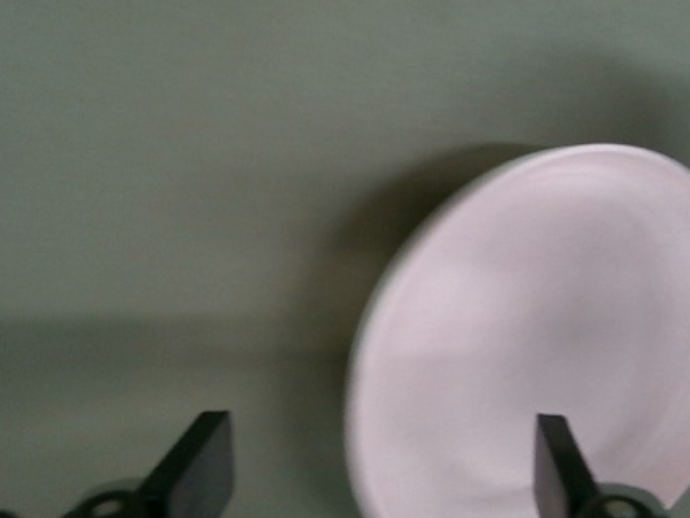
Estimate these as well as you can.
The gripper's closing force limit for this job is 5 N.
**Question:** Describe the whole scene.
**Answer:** A pale pink, round dish that looks like a plate takes up much of the right side of the view, casting a dark shadow on a plain grey-green surface. Two dark gripper fingers reach in from the bottom edge, one on the left and one in front of the dish. The image is somewhat blurry.

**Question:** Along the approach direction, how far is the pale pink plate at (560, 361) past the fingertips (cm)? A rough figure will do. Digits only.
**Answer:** 10

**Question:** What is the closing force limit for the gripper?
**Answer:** The closing force limit is 5 N.

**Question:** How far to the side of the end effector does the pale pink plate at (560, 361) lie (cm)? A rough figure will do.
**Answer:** 7 to the right

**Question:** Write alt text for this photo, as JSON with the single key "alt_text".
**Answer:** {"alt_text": "Blurry close view of a pale pink round dish on a grey-green surface, with two black gripper fingers at the bottom edge"}

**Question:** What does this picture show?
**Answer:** It shows a pale pink, plate-like dish against a grey-green surface, with two dark gripper fingers at the bottom of the view.

